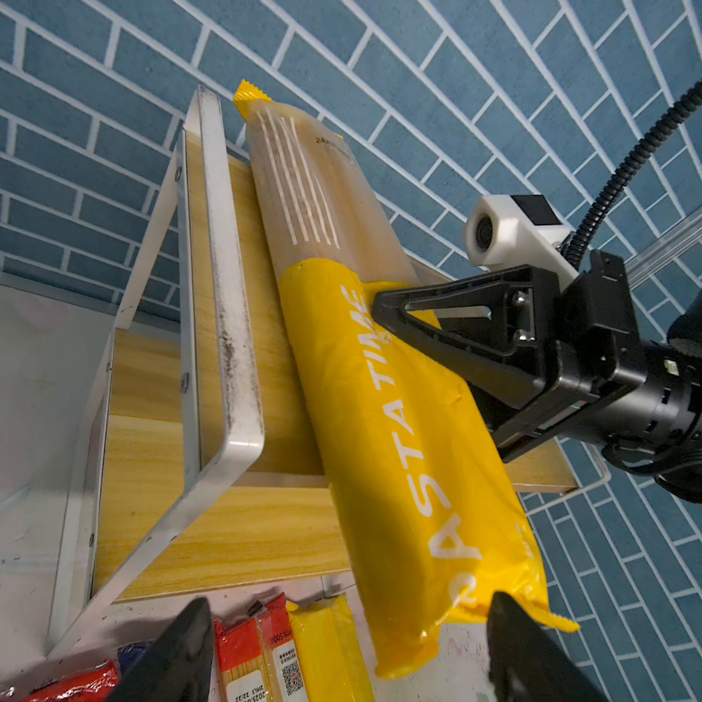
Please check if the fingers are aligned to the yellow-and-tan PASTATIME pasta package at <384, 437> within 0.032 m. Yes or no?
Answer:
Yes.
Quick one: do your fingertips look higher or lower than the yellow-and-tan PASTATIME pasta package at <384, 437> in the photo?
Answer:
Lower.
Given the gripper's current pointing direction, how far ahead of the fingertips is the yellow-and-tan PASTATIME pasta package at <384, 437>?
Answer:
4.2 cm.
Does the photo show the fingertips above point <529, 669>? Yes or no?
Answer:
Yes.
